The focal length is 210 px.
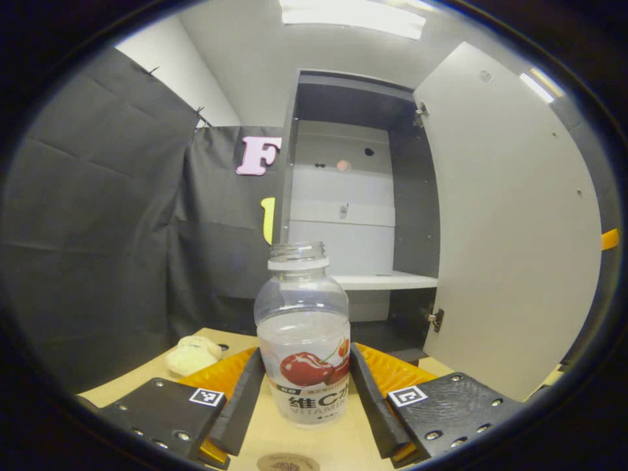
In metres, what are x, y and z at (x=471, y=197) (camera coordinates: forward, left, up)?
(0.296, -0.290, 0.079)

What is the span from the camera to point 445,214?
0.383 metres

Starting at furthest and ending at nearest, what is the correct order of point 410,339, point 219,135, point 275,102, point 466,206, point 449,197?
1. point 275,102
2. point 219,135
3. point 410,339
4. point 449,197
5. point 466,206

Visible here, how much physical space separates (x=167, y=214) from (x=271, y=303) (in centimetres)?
105.1

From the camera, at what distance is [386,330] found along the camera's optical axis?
529 millimetres

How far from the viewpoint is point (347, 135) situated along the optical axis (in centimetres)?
70.5

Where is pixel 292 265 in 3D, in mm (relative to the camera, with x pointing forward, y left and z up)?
(116, 12, -19)

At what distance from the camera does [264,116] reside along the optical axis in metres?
2.601

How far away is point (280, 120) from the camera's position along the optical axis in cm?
269.3

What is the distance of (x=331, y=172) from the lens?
2.228 ft

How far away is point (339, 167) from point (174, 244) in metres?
0.857

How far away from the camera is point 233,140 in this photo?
1.156 m

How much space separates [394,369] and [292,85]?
2.049ft

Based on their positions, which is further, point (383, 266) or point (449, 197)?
point (383, 266)

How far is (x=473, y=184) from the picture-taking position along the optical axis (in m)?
0.289

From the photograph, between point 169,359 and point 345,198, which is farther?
point 345,198

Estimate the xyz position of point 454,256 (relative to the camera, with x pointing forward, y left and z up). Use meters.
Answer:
(0.344, -0.278, -0.045)

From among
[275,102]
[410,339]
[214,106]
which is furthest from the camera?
[275,102]

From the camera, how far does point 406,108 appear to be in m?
0.502

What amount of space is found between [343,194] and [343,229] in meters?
0.133

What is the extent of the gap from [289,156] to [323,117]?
1.332 feet

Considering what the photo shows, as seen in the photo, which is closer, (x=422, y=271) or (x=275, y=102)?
(x=422, y=271)

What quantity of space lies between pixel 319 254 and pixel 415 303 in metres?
0.468
